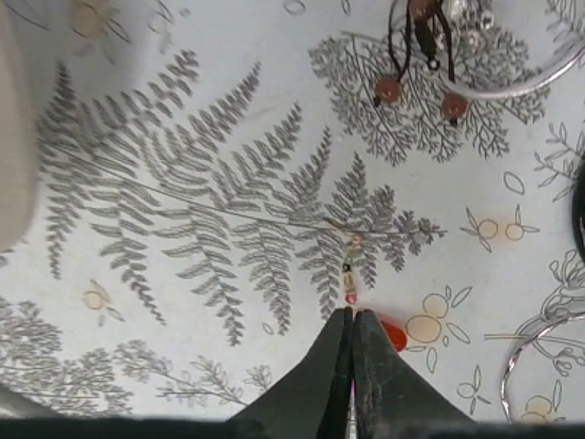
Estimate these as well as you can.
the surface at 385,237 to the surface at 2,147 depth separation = 5.8 centimeters
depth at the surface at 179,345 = 22.3 centimeters
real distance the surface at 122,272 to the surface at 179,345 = 3.5 centimeters
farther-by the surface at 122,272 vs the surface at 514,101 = 4.4 centimeters
